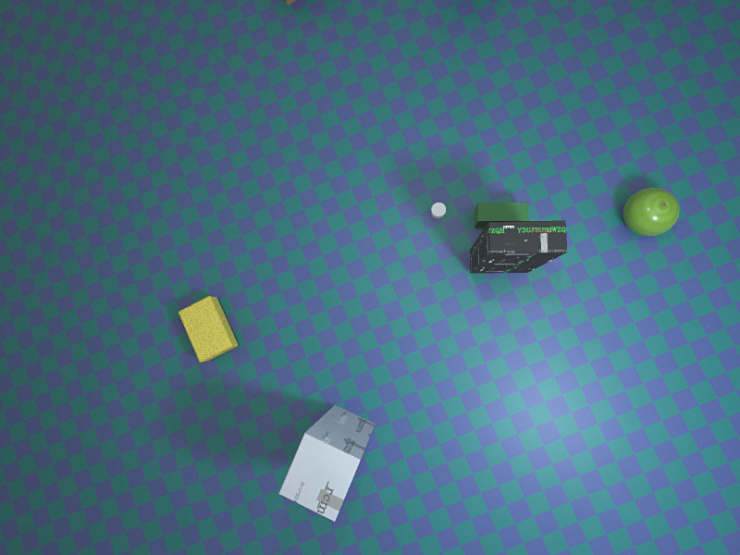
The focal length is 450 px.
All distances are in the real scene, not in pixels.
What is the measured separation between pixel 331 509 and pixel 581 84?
719 millimetres

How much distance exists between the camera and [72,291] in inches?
29.85

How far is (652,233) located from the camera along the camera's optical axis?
2.101 feet

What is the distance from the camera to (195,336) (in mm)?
693

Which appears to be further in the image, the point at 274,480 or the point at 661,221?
the point at 274,480

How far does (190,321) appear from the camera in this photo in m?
0.697

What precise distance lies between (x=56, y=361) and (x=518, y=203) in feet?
2.591

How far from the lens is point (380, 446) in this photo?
67.9cm

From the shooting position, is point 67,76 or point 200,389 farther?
point 67,76

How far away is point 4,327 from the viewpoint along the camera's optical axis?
0.762m

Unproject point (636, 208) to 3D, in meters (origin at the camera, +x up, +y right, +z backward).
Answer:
(0.098, 0.380, -0.635)

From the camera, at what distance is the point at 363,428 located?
0.625 metres

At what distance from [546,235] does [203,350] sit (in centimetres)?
51.8

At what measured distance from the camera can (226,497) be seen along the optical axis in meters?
0.691

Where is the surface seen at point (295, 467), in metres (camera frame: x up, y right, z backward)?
(-0.211, -0.083, -0.494)

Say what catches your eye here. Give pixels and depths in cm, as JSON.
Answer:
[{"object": "block", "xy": [499, 213], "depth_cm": 66.2}, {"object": "sponge", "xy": [208, 328], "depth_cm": 69.3}, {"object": "box", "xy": [327, 462], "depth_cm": 49.1}]

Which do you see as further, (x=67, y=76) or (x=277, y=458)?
(x=67, y=76)

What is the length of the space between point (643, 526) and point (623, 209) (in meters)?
0.456
